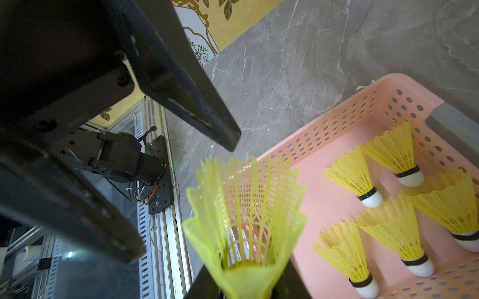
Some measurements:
Query: How far is the yellow-green shuttlecock located at (390, 222) displaced sideways from the gripper fingers? Answer in inches. Use a full sentence.
Result: Centering the tool tip on the yellow-green shuttlecock located at (390, 222) calls for a sideways translation of 6.9 in to the right.
Query: how far forward along the gripper's pointing direction is the yellow-green shuttlecock located at (390, 222) relative to the finger tips
Answer in inches. Use a full sentence.
Result: Ignoring sideways offset, the yellow-green shuttlecock located at (390, 222) is ahead of the fingertips along the approach axis by 3.4 in.
